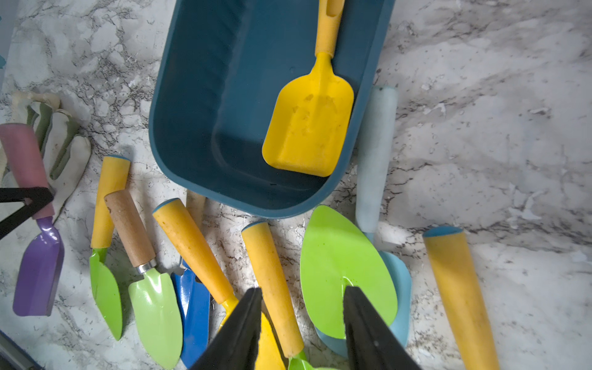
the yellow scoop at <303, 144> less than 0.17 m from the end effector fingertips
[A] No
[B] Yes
[B]
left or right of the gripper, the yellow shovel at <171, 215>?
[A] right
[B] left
[B]
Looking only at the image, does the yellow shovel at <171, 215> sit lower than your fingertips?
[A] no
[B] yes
[A]
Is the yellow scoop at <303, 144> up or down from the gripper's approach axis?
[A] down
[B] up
[B]
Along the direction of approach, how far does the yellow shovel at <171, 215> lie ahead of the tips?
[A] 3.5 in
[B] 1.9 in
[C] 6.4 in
[A]
